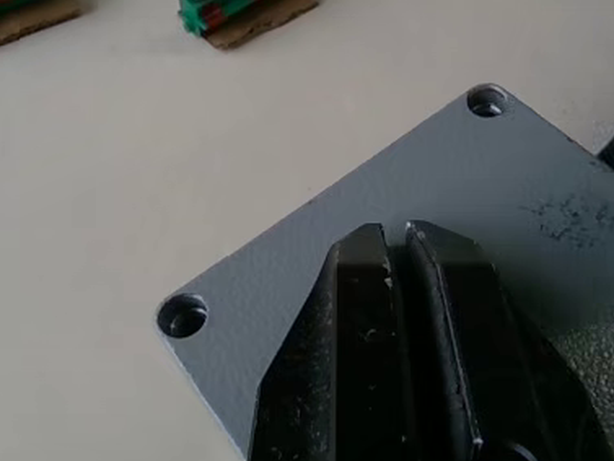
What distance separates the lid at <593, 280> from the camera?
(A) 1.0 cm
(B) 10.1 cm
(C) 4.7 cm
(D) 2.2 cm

B

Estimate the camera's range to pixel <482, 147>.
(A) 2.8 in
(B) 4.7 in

B

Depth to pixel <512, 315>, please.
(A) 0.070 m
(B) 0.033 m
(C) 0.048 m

A

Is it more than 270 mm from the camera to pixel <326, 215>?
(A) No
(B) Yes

A

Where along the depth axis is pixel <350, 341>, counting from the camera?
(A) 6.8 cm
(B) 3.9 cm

A

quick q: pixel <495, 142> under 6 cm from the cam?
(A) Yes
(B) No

B

